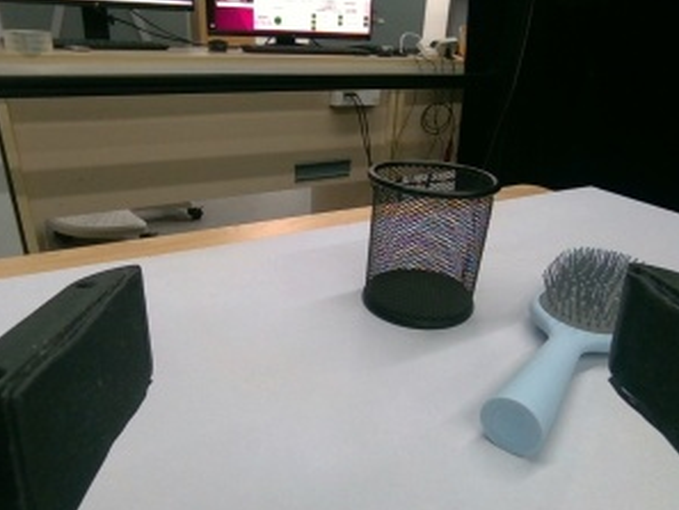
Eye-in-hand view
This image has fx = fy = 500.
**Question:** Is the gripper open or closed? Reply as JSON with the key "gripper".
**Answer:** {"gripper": "open"}

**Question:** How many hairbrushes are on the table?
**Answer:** There is one hairbrush on the table.

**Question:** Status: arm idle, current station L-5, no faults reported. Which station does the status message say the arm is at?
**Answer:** Station L-5

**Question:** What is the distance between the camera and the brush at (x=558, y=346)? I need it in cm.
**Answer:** 29.0

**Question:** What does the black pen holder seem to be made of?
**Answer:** Metal mesh

